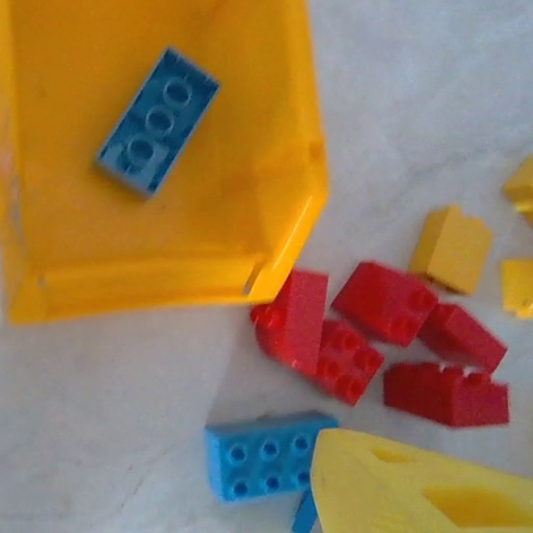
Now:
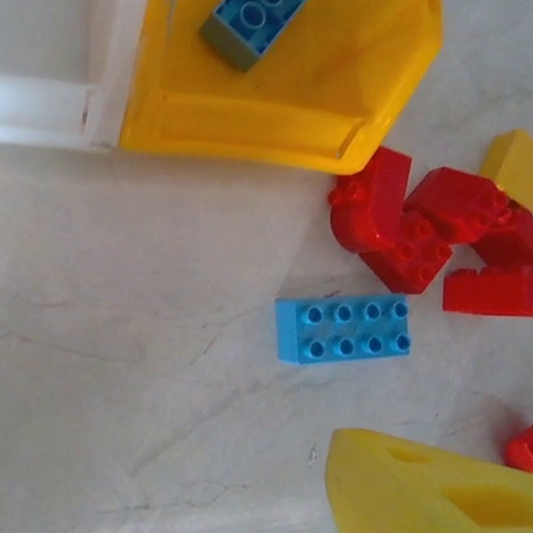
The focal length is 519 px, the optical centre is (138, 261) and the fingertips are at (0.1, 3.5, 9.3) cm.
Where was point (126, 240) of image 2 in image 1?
[39, 394]
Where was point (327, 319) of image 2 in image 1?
[251, 456]
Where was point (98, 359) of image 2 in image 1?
[22, 519]
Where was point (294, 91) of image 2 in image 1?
[198, 214]
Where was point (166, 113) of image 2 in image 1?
[47, 291]
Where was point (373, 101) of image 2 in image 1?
[272, 240]
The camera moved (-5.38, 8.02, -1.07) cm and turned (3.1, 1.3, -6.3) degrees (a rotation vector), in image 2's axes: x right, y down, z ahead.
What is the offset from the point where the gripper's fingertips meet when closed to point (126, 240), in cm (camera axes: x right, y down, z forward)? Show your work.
Same point in image 1: (39, 394)
Lens distortion: small
Corrected for the turn = (39, 394) rotated by (-3.1, -1.3, 6.3) degrees = (9, 412)
Disparity in y = 412 - 240 = 172 px
Pixels from centre = 412 - 261 = 151 px
Depth = (focal length × move down - pixels from centre × move ahead) / disparity = (519 × 8.02 - 151 × (-1.07)) / 172 = (4162.38 - (-161.57)) / 172 = 4323.95 / 172 = 25.1 cm
Right of the camera = (x - centre x) × depth / focal length = (126 - 138) × 25.1 / 519 = -0.6 cm
Down from the camera = (y - centre y) × depth / focal length = (240 - 261) × 25.1 / 519 = -1.0 cm
Offset = (right, down, depth) - fingertips = (-0.6, -1.0, 25.1) - (0.1, 3.5, 9.3) = (-0.7, -4.5, 15.8) cm
Would closing now pinch that exact spot? no
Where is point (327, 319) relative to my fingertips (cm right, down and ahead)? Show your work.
Same point in image 1: (251, 456)
Lens distortion: small
Corrected for the turn = (251, 456) rotated by (-3.1, -1.3, 6.3) degrees = (217, 499)
Disparity in y = 499 - 319 = 180 px
Pixels from centre = 499 - 261 = 238 px
Depth = (focal length × move down - pixels from centre × move ahead) / disparity = (519 × 8.02 - 238 × (-1.07)) / 180 = (4162.38 - (-254.66)) / 180 = 4417.04 / 180 = 24.5 cm
Right of the camera = (x - centre x) × depth / focal length = (327 - 138) × 24.5 / 519 = 8.9 cm
Down from the camera = (y - centre y) × depth / focal length = (319 - 261) × 24.5 / 519 = 2.7 cm
Offset = (right, down, depth) - fingertips = (8.9, 2.7, 24.5) - (0.1, 3.5, 9.3) = (8.8, -0.8, 15.2) cm
Would closing now pinch that exact spot? no
